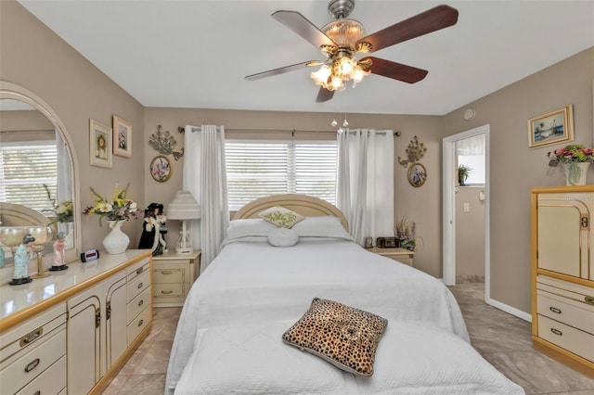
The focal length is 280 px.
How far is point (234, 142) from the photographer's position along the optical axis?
3.86 metres

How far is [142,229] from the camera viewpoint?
3.69 m

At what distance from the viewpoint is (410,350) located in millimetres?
1322

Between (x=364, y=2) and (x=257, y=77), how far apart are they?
0.82 meters

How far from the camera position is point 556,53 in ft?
7.81

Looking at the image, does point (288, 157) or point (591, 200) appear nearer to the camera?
point (591, 200)

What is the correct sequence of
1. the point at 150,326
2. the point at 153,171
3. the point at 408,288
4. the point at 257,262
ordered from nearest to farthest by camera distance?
the point at 408,288 < the point at 257,262 < the point at 150,326 < the point at 153,171

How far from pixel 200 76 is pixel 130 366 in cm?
266

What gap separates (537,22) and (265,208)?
3142 mm

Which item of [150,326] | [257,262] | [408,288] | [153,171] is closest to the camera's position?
[408,288]

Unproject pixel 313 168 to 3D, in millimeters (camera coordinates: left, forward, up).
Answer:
(-236, 3990, 424)

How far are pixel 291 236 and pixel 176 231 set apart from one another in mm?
1767

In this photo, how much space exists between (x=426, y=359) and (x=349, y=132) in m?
3.15

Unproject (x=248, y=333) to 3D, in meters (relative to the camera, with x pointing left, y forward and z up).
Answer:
(0.25, 1.42, -0.70)

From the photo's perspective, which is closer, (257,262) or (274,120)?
(257,262)

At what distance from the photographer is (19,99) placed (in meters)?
1.74

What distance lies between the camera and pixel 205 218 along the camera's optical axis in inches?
144

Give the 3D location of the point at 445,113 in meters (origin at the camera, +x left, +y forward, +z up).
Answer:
(-2.21, 4.09, 1.25)

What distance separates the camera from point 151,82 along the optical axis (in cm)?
293

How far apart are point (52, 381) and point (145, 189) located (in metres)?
2.67

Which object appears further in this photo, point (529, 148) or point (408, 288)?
point (529, 148)

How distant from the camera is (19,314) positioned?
122cm

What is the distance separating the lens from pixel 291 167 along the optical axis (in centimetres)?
396
